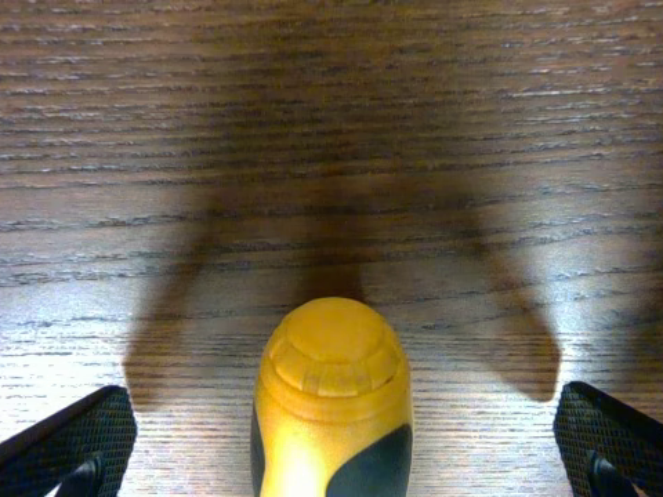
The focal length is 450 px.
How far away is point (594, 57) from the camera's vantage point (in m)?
0.072

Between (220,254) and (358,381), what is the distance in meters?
0.038

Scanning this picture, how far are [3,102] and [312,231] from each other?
0.057 metres

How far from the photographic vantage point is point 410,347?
95mm

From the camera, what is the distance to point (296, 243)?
8.6 cm

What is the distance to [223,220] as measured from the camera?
0.278ft

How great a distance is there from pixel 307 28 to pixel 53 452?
0.258 ft

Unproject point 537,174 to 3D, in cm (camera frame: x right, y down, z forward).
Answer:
(3.8, -1.3, 8.0)

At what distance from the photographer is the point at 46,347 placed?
9.7 cm

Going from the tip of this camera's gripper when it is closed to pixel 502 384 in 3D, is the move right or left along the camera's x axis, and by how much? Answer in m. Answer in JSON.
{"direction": "right", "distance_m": 0.035}

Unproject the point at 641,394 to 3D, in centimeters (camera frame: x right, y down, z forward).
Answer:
(7.0, 3.3, 9.8)

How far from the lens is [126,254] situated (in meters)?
0.088

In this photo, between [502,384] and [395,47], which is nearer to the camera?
[395,47]

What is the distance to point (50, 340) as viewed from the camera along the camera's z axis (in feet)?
0.315

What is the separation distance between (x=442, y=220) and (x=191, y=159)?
47 millimetres

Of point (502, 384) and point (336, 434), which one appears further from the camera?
point (502, 384)

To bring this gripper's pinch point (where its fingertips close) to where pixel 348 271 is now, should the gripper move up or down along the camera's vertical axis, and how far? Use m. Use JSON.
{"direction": "up", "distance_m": 0.029}

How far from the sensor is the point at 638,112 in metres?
0.075

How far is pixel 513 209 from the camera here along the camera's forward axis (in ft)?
0.270

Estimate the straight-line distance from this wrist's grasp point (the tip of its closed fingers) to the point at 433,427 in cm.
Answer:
2.3

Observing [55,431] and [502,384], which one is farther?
[502,384]

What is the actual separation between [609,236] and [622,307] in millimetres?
17

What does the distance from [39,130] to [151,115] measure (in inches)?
0.79

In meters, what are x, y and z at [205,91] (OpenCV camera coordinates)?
(-0.021, -0.026, 0.076)

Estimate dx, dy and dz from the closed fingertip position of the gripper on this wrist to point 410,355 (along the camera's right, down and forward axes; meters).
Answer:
(0.014, -0.011, 0.000)
